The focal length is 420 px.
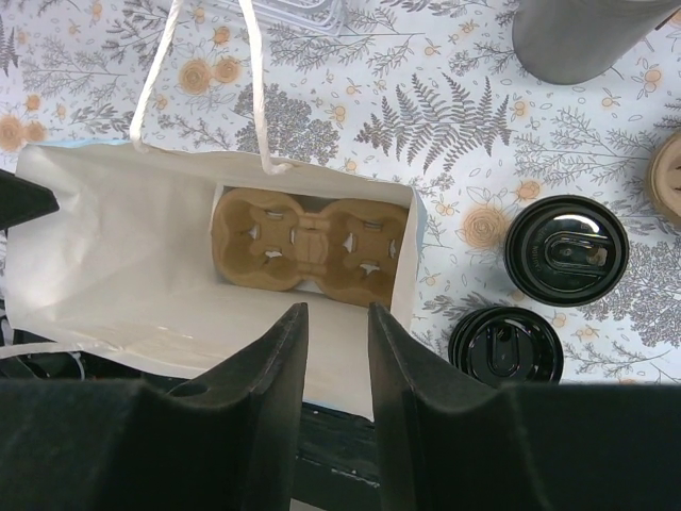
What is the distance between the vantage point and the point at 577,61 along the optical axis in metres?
0.347

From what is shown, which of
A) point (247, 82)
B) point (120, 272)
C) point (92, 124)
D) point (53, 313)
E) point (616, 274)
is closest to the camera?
point (53, 313)

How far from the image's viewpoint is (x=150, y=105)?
49.7cm

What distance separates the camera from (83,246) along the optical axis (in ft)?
0.842

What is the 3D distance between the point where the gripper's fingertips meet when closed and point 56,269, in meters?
0.191

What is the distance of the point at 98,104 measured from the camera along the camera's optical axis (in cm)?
51.3

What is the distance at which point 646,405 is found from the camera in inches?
1.28

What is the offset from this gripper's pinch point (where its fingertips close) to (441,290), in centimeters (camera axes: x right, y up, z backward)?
(10.8, -1.3, -29.5)

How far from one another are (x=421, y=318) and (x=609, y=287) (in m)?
0.184

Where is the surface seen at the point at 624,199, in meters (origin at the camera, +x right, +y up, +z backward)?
(0.273, 0.058, -0.398)

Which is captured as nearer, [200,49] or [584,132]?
[584,132]

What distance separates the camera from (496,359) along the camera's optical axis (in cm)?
36.8

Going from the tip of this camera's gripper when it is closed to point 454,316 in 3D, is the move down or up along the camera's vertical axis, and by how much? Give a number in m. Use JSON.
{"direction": "down", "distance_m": 0.041}

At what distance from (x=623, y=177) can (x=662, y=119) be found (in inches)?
2.36

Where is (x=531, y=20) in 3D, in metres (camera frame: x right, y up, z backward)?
(0.161, 0.202, -0.348)

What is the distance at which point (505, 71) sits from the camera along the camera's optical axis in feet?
1.344

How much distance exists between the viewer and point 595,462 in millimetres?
30

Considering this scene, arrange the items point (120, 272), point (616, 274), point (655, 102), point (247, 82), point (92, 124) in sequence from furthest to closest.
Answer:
point (92, 124), point (247, 82), point (655, 102), point (616, 274), point (120, 272)

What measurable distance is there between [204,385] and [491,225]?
1.305 ft

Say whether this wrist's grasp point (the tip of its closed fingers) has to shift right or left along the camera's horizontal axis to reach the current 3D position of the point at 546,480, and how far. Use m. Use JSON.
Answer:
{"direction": "right", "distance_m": 0.016}

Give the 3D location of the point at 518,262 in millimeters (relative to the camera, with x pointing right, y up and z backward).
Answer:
(139, -2, -326)

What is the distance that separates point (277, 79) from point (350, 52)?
86 millimetres

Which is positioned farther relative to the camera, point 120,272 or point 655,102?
point 655,102

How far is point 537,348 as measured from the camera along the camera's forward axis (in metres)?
0.365

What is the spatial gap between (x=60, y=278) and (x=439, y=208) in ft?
1.105

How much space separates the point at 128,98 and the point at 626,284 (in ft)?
1.932

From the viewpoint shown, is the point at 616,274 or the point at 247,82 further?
the point at 247,82
